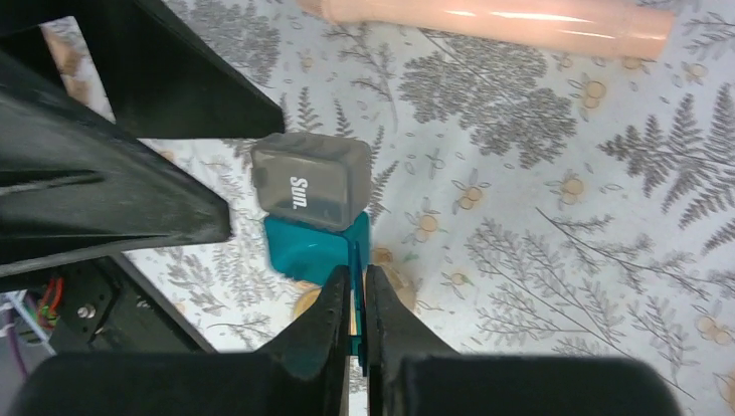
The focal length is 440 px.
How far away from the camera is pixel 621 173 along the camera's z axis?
262mm

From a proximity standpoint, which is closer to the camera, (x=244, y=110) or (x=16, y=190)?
(x=16, y=190)

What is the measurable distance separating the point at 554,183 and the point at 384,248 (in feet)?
0.397

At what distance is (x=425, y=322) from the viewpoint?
0.991 feet

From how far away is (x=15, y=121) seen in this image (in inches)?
4.05

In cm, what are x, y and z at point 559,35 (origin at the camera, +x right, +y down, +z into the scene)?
(11.1, -10.0, 25.5)

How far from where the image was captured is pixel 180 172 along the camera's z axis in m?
0.117

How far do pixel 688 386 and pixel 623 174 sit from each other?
0.127 m

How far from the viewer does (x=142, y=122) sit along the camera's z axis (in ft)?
0.615

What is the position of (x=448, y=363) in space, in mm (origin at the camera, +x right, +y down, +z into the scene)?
(6, 12, 33)

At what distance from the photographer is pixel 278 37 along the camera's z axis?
1.148 feet

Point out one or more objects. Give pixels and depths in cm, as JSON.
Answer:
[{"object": "teal-and-grey box", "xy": [311, 183], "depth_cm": 14.6}]

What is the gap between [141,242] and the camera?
0.403 ft

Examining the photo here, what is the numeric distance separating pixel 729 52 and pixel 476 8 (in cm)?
14.2

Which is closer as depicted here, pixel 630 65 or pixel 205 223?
pixel 205 223

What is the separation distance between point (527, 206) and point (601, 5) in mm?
120

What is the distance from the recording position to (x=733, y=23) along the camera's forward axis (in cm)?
24.5
